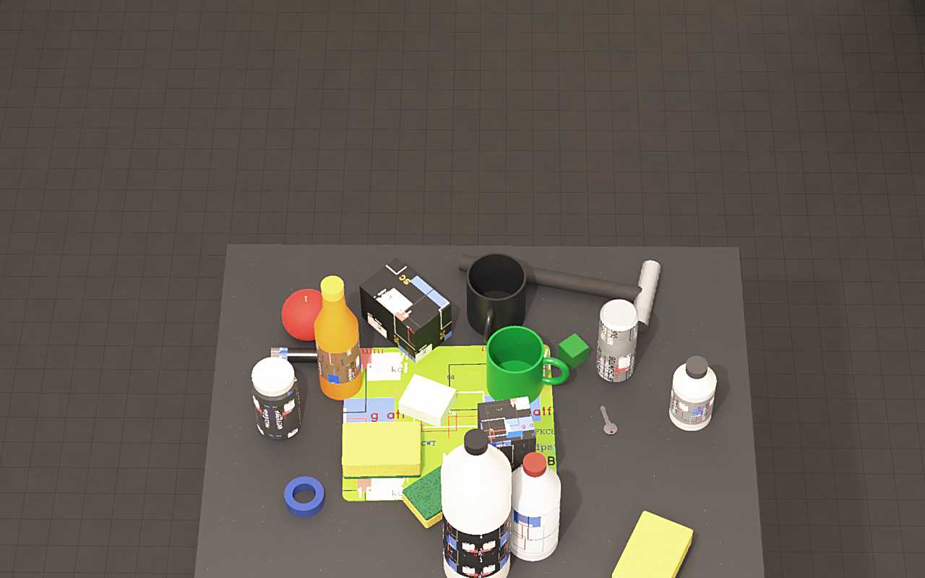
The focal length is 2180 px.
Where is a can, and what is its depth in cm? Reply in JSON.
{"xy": [617, 340], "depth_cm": 298.9}
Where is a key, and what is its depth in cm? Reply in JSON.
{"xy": [608, 425], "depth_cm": 303.0}
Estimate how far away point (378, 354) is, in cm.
310.5
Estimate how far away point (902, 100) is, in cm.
448.3
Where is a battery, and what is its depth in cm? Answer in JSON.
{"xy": [295, 354], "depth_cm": 308.5}
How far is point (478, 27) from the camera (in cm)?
461.4
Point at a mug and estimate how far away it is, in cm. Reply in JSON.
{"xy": [518, 365], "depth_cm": 308.7}
